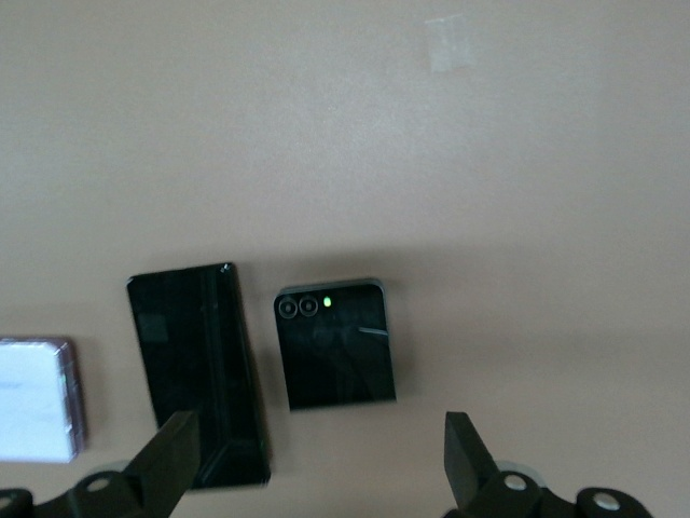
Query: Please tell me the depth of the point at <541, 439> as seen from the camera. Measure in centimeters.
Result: 29.0 centimeters.
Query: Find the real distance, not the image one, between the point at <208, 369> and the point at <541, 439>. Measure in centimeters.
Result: 23.5 centimeters.
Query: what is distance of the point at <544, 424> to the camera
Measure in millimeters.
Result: 288 millimeters.
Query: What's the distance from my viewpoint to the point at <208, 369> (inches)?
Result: 11.0 inches.
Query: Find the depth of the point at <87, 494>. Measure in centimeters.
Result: 10.0 centimeters.
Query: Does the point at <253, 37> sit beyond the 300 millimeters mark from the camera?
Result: No.
